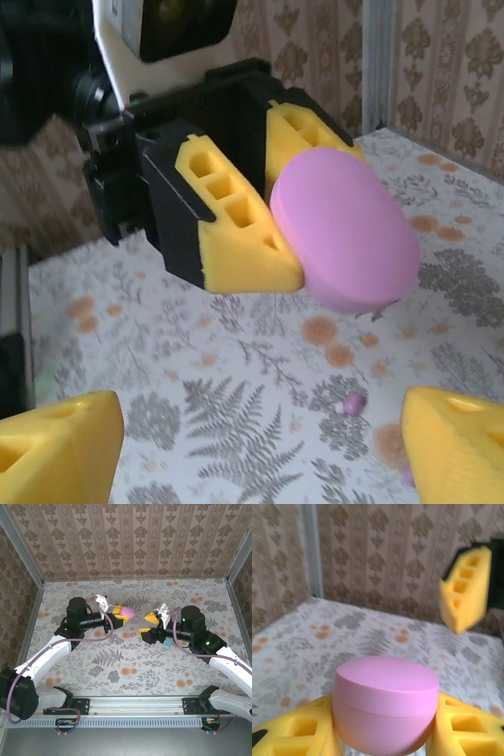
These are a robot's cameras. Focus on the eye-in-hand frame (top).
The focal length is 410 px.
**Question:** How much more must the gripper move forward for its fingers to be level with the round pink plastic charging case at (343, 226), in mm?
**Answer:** 53mm.

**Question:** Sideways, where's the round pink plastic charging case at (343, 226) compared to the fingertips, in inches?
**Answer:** Right: 1.1in.

